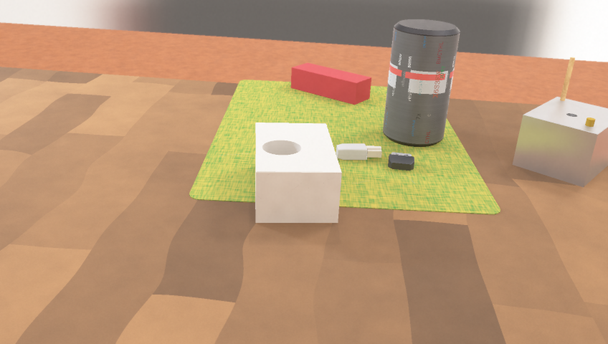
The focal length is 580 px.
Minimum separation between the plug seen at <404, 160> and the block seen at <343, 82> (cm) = 17 centimeters
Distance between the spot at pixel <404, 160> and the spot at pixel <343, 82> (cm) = 21 centimeters
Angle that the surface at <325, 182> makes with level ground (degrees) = 90°
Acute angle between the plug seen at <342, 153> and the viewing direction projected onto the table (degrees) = 84°
